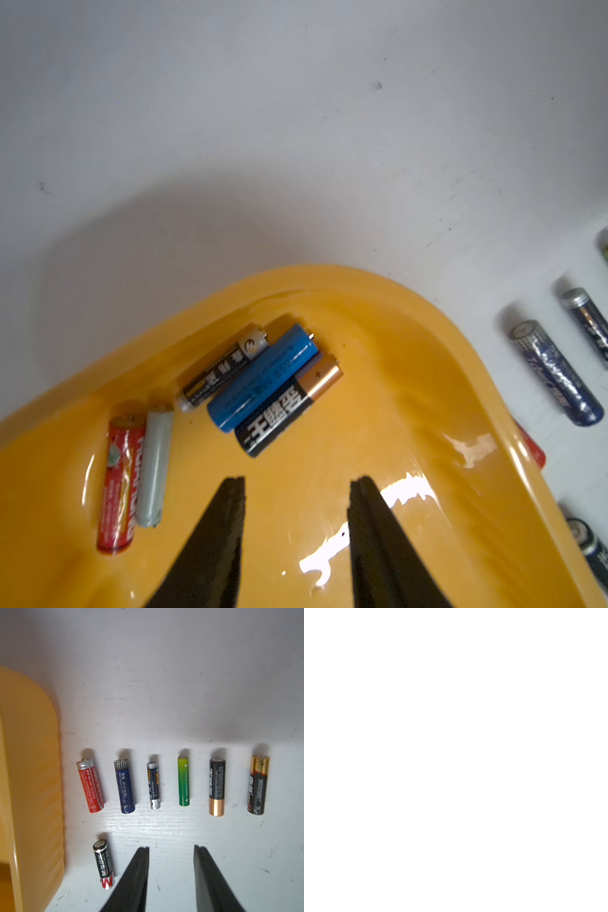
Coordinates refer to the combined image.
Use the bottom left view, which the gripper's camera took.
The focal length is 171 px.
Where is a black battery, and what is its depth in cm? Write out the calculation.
Position in the image: (104, 867)
Opposite edges: (98, 840), (109, 888)
Size in pixels = √((109 - 98)² + (888 - 840)²) = 49 px
Real size ≈ 5.0 cm
Distance = focal length · real size / size in pixels = 171 · 5.0 / 49 = 17.4 cm
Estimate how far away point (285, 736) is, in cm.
14.7
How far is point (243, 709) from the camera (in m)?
0.145
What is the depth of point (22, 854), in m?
0.122
